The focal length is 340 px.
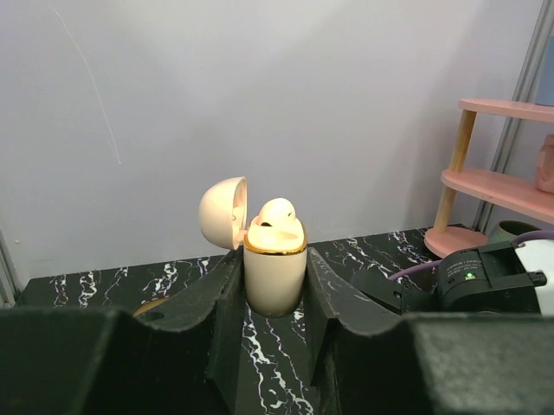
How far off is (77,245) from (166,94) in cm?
35.5

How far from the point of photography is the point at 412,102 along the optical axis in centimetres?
77.8

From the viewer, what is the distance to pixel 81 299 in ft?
2.060

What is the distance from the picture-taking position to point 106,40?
54.9 centimetres

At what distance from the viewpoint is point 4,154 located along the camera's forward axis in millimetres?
574

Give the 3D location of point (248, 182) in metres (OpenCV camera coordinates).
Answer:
(-0.064, -0.061, 0.737)

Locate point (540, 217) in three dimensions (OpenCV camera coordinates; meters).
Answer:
(0.473, 0.012, 0.602)

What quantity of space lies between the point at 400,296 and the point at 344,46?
1.813ft

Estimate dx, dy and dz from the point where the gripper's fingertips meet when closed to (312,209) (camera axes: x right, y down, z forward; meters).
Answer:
(0.086, -0.022, 0.670)

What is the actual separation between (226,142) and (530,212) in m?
0.592

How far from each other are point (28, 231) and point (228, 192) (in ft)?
2.281

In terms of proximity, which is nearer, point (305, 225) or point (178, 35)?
point (178, 35)

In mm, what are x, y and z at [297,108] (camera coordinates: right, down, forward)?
(40, -212, 700)

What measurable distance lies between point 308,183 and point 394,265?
274 millimetres

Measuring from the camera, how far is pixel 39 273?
681 mm

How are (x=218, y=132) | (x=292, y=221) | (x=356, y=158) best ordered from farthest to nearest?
(x=356, y=158)
(x=218, y=132)
(x=292, y=221)

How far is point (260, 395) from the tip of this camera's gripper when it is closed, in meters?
0.395

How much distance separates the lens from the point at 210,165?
2.279 ft

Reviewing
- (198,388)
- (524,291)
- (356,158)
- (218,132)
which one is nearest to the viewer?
(198,388)

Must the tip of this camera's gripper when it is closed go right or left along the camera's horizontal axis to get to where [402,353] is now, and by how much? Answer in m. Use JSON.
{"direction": "right", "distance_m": 0.016}

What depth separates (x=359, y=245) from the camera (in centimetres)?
85.3

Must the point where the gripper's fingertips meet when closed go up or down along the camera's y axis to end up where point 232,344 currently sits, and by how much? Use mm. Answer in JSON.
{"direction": "down", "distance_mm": 19}

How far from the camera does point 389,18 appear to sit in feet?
2.218

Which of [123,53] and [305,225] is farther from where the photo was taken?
[305,225]

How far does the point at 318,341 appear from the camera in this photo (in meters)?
0.084

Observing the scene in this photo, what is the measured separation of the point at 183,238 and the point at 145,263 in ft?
0.326

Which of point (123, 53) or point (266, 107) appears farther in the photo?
point (266, 107)
